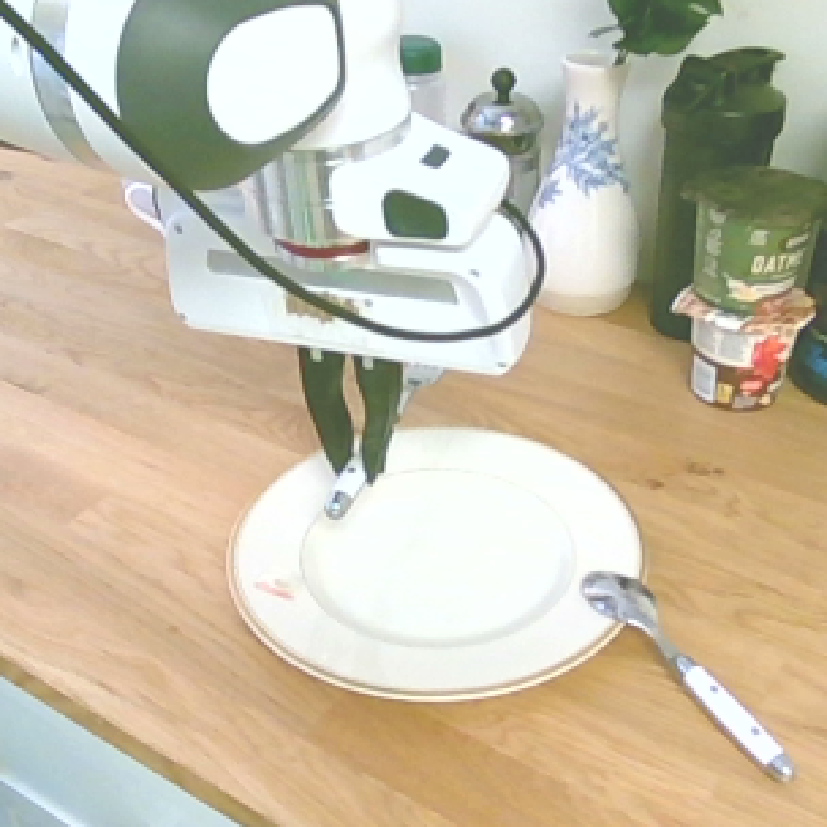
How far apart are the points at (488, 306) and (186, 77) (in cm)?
19.0
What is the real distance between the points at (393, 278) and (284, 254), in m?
0.060
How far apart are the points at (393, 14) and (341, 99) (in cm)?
5.9
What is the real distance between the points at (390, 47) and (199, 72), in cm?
12.7
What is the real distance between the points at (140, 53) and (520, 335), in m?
0.238
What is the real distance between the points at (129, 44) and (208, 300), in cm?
22.1
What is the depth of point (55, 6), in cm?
38.5
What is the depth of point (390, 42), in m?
0.474
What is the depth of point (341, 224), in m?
0.500
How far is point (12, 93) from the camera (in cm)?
41.4
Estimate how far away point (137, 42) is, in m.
0.371
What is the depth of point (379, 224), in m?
0.499
